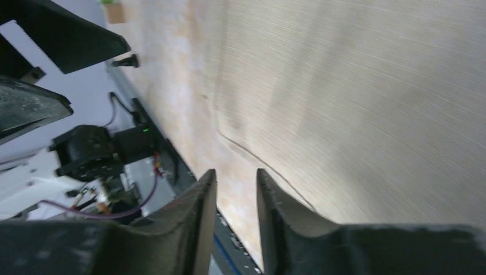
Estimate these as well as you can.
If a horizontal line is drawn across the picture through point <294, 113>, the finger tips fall below it.
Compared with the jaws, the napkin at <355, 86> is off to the right.
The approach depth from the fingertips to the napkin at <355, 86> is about 2.6 cm.
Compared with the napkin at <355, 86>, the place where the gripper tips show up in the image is lower.
